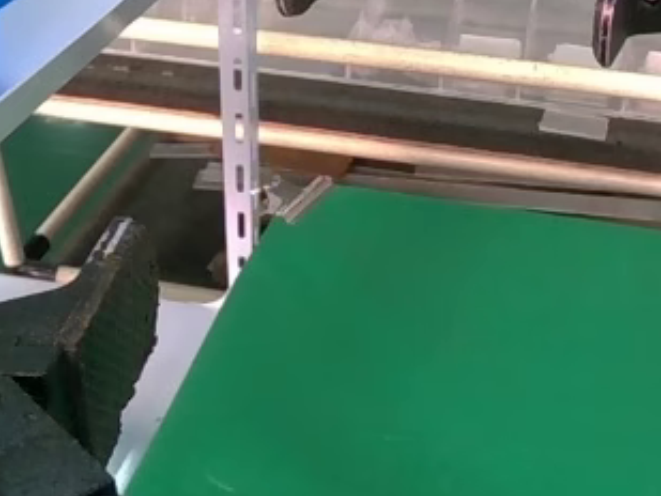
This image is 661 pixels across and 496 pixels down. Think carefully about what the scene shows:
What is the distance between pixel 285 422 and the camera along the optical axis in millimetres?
618

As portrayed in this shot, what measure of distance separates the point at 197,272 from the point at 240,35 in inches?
28.19

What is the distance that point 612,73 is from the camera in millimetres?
923

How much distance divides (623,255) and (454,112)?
1.010ft

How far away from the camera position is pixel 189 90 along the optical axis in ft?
3.47

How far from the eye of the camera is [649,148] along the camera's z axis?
0.94m

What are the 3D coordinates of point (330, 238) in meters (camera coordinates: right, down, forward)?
(0.002, -0.009, 0.778)

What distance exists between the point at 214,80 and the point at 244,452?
0.57 metres

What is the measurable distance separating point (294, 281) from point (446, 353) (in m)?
0.14

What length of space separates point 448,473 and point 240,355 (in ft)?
0.57

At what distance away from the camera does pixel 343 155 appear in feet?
3.48

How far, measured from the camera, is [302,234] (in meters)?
0.78

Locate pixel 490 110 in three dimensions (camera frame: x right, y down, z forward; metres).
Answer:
(0.177, -0.152, 1.006)

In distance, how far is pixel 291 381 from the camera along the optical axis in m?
0.65

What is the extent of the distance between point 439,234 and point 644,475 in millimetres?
278

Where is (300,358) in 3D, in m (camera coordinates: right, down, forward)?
(-0.019, 0.076, 0.664)

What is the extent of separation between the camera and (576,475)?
579mm

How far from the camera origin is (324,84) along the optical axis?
41.31 inches
